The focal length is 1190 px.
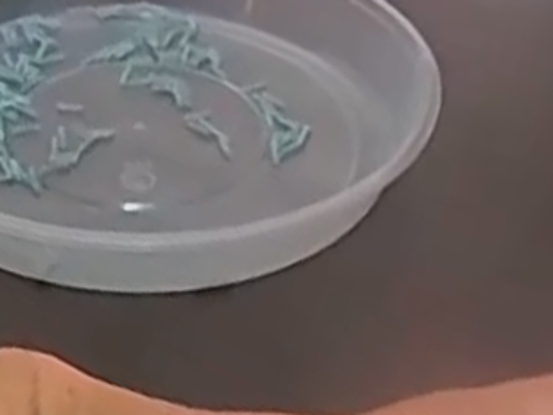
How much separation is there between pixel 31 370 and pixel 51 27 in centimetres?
34.2

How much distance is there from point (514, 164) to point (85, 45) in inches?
7.88

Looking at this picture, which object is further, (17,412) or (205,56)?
(205,56)

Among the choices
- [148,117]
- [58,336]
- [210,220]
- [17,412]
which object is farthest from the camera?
[148,117]

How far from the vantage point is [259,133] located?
500mm

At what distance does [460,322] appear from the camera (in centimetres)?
47.3

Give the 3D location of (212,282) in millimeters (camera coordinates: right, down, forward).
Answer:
(-22, 26, 418)

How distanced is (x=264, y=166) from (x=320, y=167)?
2.5cm

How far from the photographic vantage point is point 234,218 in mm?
456

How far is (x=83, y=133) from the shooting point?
1.605ft

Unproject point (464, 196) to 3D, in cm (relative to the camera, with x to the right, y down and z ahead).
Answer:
(7.6, -0.5, 49.6)

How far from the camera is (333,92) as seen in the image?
0.531 metres

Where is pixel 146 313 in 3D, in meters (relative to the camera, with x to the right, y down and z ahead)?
(-0.046, 0.037, 0.417)

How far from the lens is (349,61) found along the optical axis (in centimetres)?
53.6

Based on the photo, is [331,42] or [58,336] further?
[331,42]

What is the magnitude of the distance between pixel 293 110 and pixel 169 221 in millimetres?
95

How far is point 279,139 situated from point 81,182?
87 millimetres

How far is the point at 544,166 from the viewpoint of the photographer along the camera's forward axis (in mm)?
511

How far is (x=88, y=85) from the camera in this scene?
1.696 ft

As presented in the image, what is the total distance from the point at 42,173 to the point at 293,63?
0.468ft

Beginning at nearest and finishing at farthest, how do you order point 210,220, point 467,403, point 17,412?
point 17,412 → point 467,403 → point 210,220

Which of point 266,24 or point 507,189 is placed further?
point 266,24

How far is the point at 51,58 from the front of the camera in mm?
539
